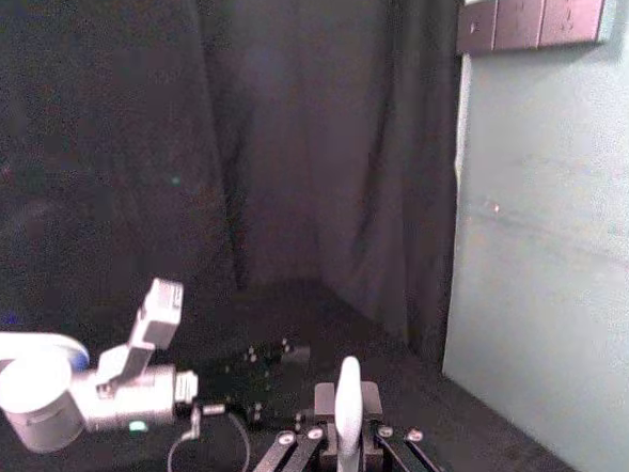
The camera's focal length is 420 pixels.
**Question:** What's nearer the camera in this picture, the spoon handle near (346, 410) or the spot at (269, 82)?
**Answer:** It's the spoon handle near (346, 410).

**Question:** How far from the camera would you say the spot at (476, 254) is? Round it.
**Answer:** Looks like 0.92 m.

**Question:** Which is nearer to the camera, would you say: the spot at (27, 66) or the spot at (462, 203)?
**Answer:** The spot at (27, 66) is nearer.

**Question:** The spot at (358, 292) — depth? Round it.
**Answer:** Roughly 1.00 m.

**Question:** Depth ordering question: the spot at (396, 264) in front of the spot at (202, 64) relative to the camera? True or false?
**Answer:** False.

**Question:** How far are the spot at (202, 64) and the spoon handle near (346, 410) from each other? Round it.
**Answer:** I'd say 0.72 m.

